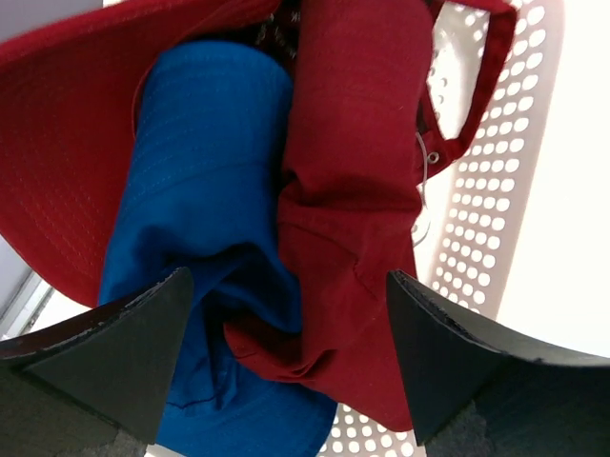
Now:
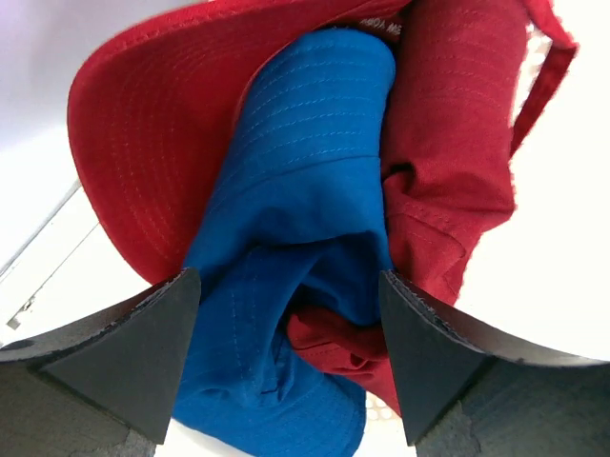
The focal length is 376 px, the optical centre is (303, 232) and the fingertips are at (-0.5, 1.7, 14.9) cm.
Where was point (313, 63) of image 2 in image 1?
[174, 79]
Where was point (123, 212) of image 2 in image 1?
[38, 239]
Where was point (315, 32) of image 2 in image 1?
[173, 48]
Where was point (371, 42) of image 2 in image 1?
[232, 50]
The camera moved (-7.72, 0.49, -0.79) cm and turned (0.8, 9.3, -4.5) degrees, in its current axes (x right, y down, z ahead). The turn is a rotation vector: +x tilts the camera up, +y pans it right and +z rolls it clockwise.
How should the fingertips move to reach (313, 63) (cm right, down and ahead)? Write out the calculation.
Match in image 1: (174, 79)
Lens distortion: small
Corrected for the turn = (174, 79) rotated by (-0.8, -9.3, 4.5) degrees = (116, 62)
Disparity in x = 116 - 313 = -197 px
Pixels from centre = 116 - 303 = -187 px
Depth = (focal length × move right - pixels from centre × move ahead) / disparity = (376 × (-7.72) - (-187) × (-0.79)) / (-197) = (-2902.72 - 147.73) / (-197) = -3050.45 / (-197) = 15.5 cm
Right of the camera = (x - centre x) × depth / focal length = (313 - 303) × 15.5 / 376 = 0.4 cm
Down from the camera = (y - centre y) × depth / focal length = (63 - 232) × 15.5 / 376 = -7.0 cm
Offset = (right, down, depth) - fingertips = (0.4, -7.0, 15.5) - (-0.5, 1.7, 14.9) = (0.9, -8.7, 0.6) cm
Between the fingers? no
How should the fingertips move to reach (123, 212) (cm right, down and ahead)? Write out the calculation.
Match in image 1: (38, 239)
Lens distortion: small
Corrected for the turn = (38, 239) rotated by (-0.8, -9.3, 4.5) degrees = (-66, 219)
Disparity in x = -66 - 123 = -189 px
Pixels from centre = -66 - 303 = -369 px
Depth = (focal length × move right - pixels from centre × move ahead) / disparity = (376 × (-7.72) - (-369) × (-0.79)) / (-189) = (-2902.72 - 291.51) / (-189) = -3194.23 / (-189) = 16.9 cm
Right of the camera = (x - centre x) × depth / focal length = (123 - 303) × 16.9 / 376 = -8.1 cm
Down from the camera = (y - centre y) × depth / focal length = (212 - 232) × 16.9 / 376 = -0.9 cm
Offset = (right, down, depth) - fingertips = (-8.1, -0.9, 16.9) - (-0.5, 1.7, 14.9) = (-7.6, -2.6, 2.0) cm
Between the fingers? no
